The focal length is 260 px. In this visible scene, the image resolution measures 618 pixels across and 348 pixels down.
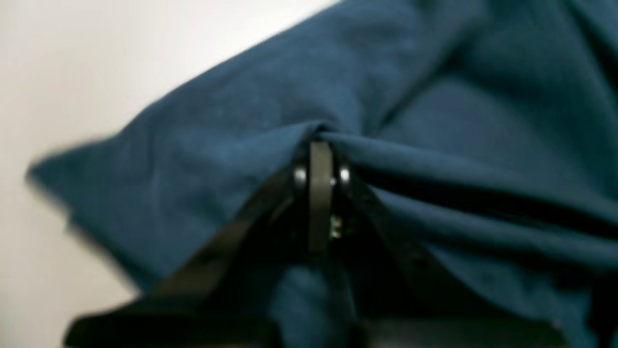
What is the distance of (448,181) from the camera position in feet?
0.395

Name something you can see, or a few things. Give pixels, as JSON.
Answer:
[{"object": "t-shirt", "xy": [242, 145]}, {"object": "white bench", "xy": [72, 72]}]

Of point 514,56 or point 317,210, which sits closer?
point 317,210

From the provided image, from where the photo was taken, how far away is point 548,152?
13.2cm

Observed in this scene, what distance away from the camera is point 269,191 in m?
0.092

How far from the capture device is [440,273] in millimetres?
60

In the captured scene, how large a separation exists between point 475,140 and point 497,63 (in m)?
0.044

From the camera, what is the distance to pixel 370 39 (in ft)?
0.468

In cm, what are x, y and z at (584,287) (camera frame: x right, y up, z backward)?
(12.2, -5.0, -11.5)

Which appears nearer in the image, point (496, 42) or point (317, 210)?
point (317, 210)

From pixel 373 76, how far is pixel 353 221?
3.43 inches

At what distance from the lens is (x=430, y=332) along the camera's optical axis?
0.038 m

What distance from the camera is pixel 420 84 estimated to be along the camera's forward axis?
13.9 cm

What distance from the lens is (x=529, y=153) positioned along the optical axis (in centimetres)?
13.3

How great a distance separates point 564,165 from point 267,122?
15.2 cm

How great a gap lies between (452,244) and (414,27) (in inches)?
4.53

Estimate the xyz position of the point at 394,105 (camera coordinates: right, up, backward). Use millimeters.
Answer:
(42, 37, -136)
